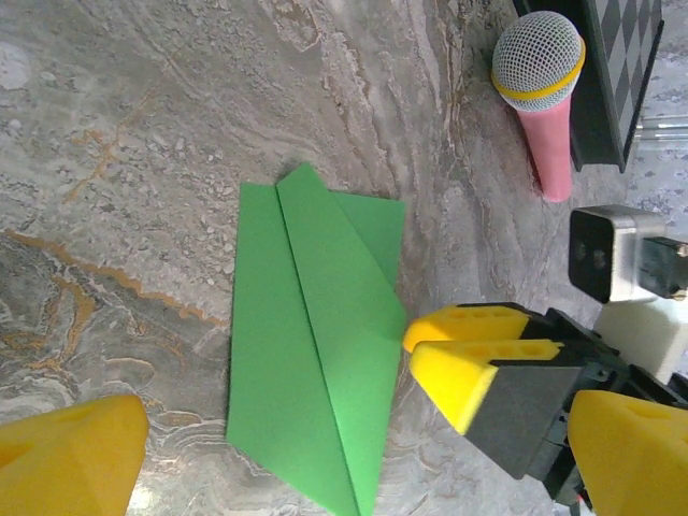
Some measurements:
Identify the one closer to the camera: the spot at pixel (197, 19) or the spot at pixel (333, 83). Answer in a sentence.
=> Of the spot at pixel (197, 19) and the spot at pixel (333, 83), the lower depth value goes to the spot at pixel (197, 19).
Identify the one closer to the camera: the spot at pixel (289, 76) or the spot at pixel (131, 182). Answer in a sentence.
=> Of the spot at pixel (289, 76) and the spot at pixel (131, 182), the lower depth value goes to the spot at pixel (131, 182).
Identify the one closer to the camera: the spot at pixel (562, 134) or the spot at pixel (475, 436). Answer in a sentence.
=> Of the spot at pixel (562, 134) and the spot at pixel (475, 436), the lower depth value goes to the spot at pixel (475, 436).
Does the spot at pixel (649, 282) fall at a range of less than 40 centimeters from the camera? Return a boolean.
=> True
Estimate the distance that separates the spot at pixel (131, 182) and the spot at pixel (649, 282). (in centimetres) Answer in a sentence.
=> The straight-line distance between the spot at pixel (131, 182) and the spot at pixel (649, 282) is 20.0 centimeters.
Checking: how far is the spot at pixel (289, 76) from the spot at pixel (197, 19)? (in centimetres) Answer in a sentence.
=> The spot at pixel (289, 76) and the spot at pixel (197, 19) sit about 3.8 centimeters from each other.
